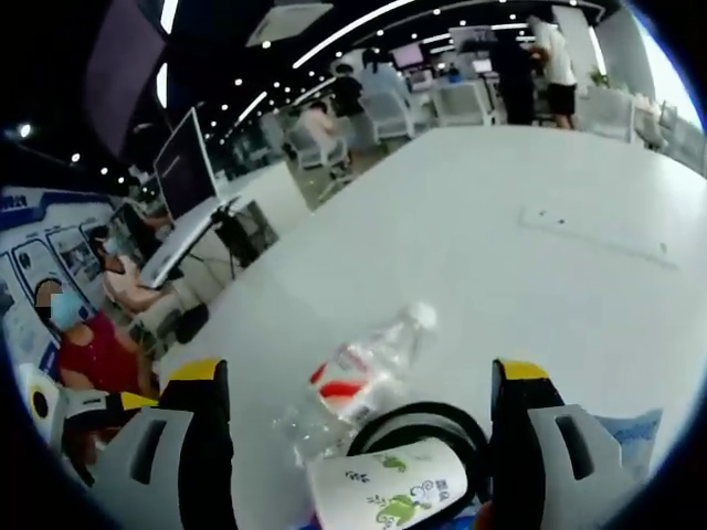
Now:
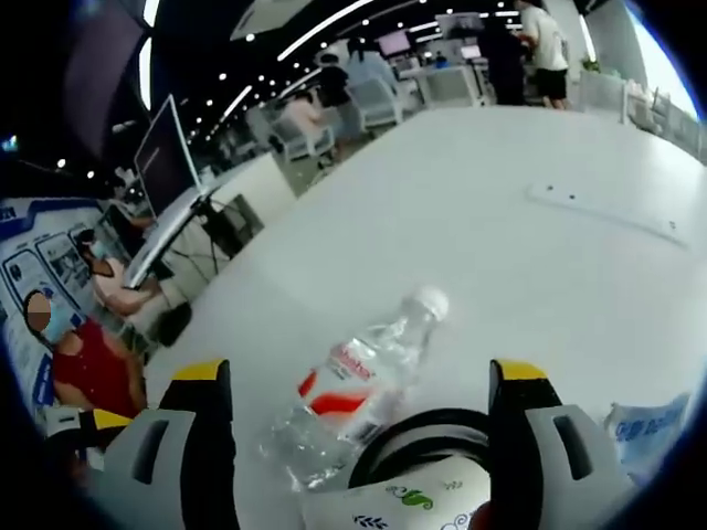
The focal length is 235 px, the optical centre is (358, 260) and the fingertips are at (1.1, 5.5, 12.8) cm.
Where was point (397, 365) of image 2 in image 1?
[390, 362]
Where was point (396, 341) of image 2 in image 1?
[389, 345]
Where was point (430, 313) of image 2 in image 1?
[418, 322]
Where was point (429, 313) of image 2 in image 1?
[418, 322]
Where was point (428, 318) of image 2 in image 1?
[417, 326]
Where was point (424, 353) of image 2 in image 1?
[414, 357]
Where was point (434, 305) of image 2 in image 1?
[422, 317]
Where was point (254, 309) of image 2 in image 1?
[269, 314]
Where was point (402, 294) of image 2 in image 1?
[399, 305]
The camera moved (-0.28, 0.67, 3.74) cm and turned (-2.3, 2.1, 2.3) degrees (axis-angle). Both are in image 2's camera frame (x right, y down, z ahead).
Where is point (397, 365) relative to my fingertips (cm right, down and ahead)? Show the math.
Same point in image 1: (390, 362)
Lens distortion: too large to triangulate
Estimated depth ≈ 12.2 cm
Right of the camera ≈ 2.2 cm
Down from the camera ≈ 5.9 cm
Offset = (right, down, depth) - fingertips = (2.2, 5.9, 12.2) - (1.1, 5.5, 12.8) = (1.1, 0.4, -0.6) cm
Is that point where the fingertips would close? yes
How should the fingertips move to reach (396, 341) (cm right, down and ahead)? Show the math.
Same point in image 1: (389, 345)
Lens distortion: too large to triangulate
Estimated depth ≈ 13.3 cm
Right of the camera ≈ 2.3 cm
Down from the camera ≈ 4.8 cm
Offset = (right, down, depth) - fingertips = (2.3, 4.8, 13.3) - (1.1, 5.5, 12.8) = (1.2, -0.7, 0.5) cm
Is that point where the fingertips would close? maybe
